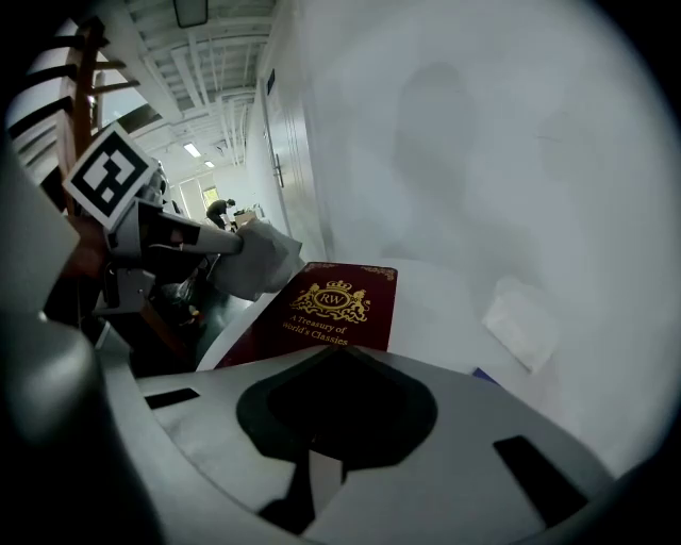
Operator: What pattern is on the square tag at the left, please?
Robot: Black and white blocky marker pattern
Operator: Determine whether the point at <270, 228> is positioned at a distance of less than 9 centimetres from the camera. Write 1 for yes and 0 for no.
Robot: 0
Operator: Out of the point at <238, 135> and the point at <382, 132>, which is closer in?
Robot: The point at <382, 132>.
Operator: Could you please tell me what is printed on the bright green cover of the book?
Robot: The book's cover is actually dark red, with gold lettering and a gold crest.
Operator: From the camera's point of view, which is nearer: the book at <330, 302> or the point at <453, 211>?
Robot: The book at <330, 302>.
Operator: What's the range from the camera to the cloth at <262, 262>? No need to be exact. Spell it out.
Robot: Nineteen centimetres.
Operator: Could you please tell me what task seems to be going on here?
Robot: Wiping a surface or book
